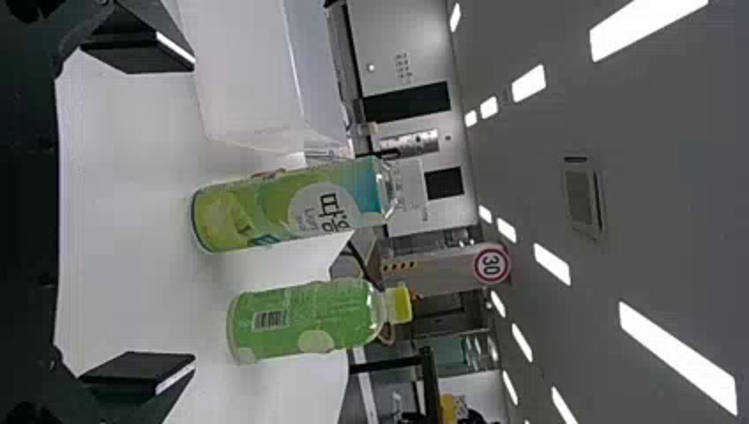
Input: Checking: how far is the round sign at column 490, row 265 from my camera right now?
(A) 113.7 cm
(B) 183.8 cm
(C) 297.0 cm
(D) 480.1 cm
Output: (D) 480.1 cm
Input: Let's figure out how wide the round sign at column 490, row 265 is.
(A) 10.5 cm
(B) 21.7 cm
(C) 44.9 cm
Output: (C) 44.9 cm
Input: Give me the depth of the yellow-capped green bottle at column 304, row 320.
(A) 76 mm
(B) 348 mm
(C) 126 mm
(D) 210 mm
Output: (B) 348 mm
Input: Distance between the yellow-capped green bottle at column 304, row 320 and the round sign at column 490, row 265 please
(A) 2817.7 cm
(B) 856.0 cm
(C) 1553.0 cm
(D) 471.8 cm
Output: (D) 471.8 cm
